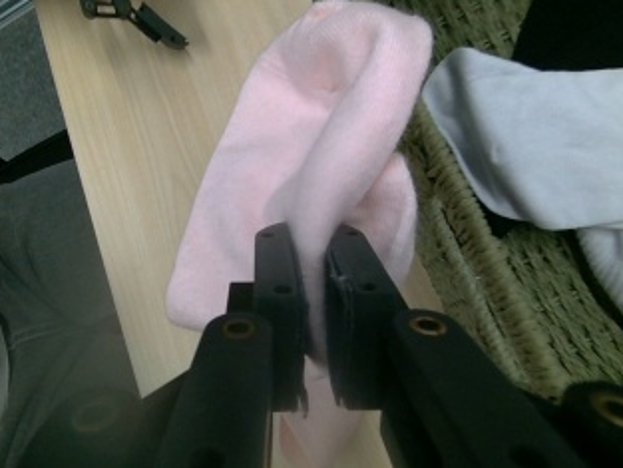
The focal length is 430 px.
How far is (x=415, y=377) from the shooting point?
64 millimetres

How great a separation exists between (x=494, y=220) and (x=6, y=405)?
0.41 metres

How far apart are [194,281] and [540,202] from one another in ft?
0.58

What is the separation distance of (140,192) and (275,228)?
0.22 metres

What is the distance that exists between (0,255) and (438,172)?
410mm

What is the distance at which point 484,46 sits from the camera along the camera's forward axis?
0.28m

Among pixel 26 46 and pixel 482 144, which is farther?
pixel 26 46

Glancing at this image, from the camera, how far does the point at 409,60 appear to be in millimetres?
98

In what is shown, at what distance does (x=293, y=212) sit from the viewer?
0.12m

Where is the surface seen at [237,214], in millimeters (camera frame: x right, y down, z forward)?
(-27, -7, 158)

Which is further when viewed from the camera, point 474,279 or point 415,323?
point 474,279

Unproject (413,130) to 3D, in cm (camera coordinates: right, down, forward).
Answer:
(3.8, -3.9, 16.9)

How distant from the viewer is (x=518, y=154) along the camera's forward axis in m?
0.22

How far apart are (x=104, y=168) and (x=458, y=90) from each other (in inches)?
9.65

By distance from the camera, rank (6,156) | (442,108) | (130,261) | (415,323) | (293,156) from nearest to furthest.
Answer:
(415,323), (293,156), (442,108), (130,261), (6,156)

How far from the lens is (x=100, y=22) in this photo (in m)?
0.33

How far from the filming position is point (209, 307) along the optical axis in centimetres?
15.8

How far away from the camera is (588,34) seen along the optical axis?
25.7 centimetres

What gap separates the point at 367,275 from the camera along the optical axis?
3.37 inches

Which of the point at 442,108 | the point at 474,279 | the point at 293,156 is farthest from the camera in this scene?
the point at 442,108

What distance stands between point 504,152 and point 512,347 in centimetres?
10.9

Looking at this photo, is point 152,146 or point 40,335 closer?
point 152,146

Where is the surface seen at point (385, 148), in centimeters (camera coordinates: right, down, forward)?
(1.7, -2.0, 10.3)
